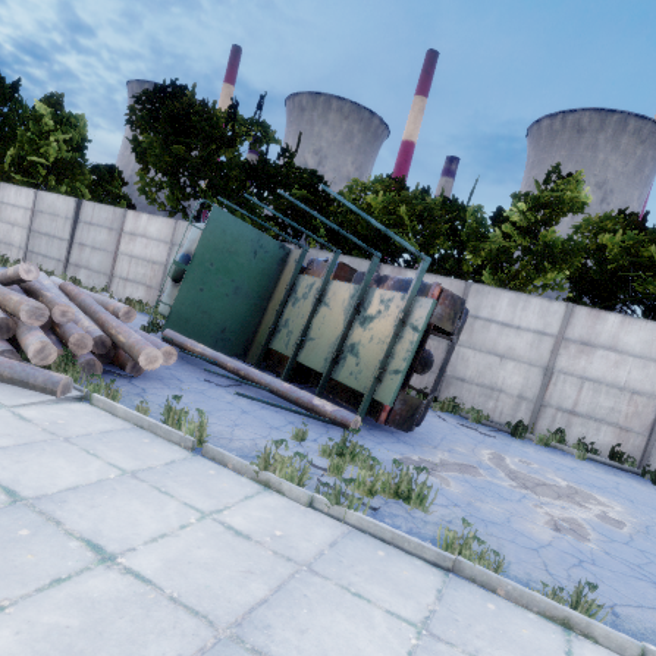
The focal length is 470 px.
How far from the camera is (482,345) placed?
1349 centimetres

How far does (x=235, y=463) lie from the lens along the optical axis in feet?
16.8

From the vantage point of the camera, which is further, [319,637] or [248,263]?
[248,263]

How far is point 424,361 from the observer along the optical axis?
9.16m

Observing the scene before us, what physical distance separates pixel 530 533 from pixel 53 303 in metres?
8.04

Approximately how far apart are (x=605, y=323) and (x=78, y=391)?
12.2 m

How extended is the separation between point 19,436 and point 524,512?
6.16m

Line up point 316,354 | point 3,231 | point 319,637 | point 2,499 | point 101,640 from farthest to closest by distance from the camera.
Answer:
point 3,231 → point 316,354 → point 2,499 → point 319,637 → point 101,640

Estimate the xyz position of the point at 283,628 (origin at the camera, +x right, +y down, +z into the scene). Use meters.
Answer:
(-0.28, 1.92, 2.83)

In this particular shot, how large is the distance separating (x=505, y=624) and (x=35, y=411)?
17.6 feet

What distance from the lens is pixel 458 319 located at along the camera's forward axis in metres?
9.30

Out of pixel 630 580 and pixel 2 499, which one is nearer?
pixel 2 499

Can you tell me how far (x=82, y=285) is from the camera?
2094cm

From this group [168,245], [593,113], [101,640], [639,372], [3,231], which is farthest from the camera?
[593,113]

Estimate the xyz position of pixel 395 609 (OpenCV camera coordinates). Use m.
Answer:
(0.50, 2.11, 3.31)

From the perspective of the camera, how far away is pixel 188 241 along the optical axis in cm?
1324

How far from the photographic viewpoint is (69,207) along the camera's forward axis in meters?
21.6

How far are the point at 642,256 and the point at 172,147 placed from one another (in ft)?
58.7

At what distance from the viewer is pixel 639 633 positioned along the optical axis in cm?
382

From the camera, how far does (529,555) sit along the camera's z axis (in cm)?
486

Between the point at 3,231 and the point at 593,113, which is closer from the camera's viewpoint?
the point at 3,231

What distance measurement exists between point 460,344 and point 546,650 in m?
10.9

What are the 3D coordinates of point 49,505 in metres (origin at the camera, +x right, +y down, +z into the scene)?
(-2.17, 1.39, 3.58)
